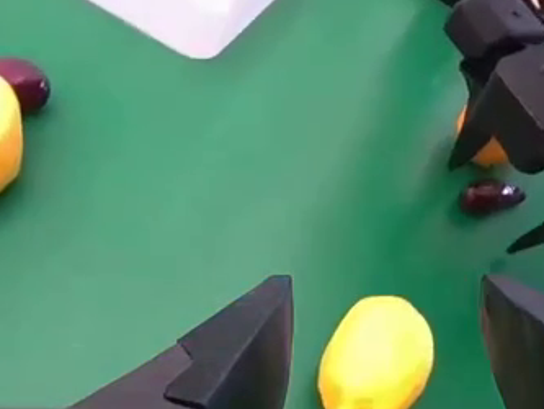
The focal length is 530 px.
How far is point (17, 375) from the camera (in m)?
0.22
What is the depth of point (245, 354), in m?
0.07
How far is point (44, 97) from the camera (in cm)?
28.5
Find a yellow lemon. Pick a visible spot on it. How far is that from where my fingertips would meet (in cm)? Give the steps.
Where the fingertips would meet: at (386, 307), depth: about 11.0 cm
Yellow lemon: at (379, 360), depth: about 23.4 cm
Forward = object depth - fingertip depth = 23.4 - 11.0 = 12.4 cm
Right of the fingertips: about 0.8 cm
Down from the fingertips: about 4.6 cm
Distance = sqrt(forward^2 + right^2 + down^2) = sqrt(12.4^2 + 0.8^2 + 4.6^2) = 13.2 cm
